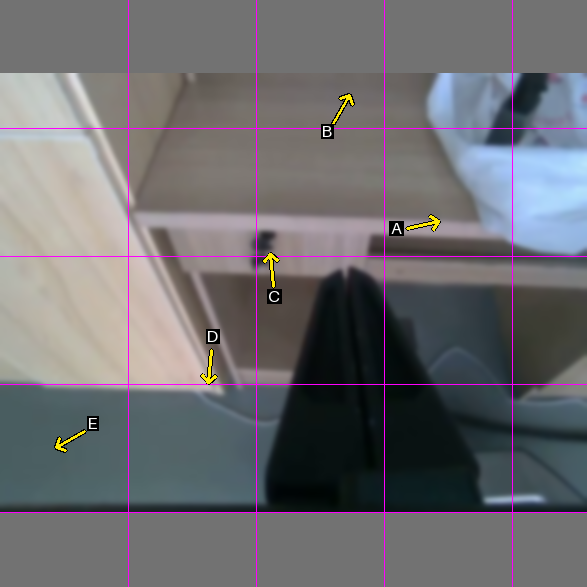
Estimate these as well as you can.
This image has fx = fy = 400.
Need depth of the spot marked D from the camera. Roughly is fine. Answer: roughly 1.03m
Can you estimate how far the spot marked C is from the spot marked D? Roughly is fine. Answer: roughly 0.53m
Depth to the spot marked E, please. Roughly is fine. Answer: roughly 1.08m
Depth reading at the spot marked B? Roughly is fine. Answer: roughly 0.70m
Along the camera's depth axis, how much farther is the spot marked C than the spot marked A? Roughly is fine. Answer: roughly 0.09m
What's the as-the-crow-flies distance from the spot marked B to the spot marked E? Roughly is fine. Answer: roughly 1.13m
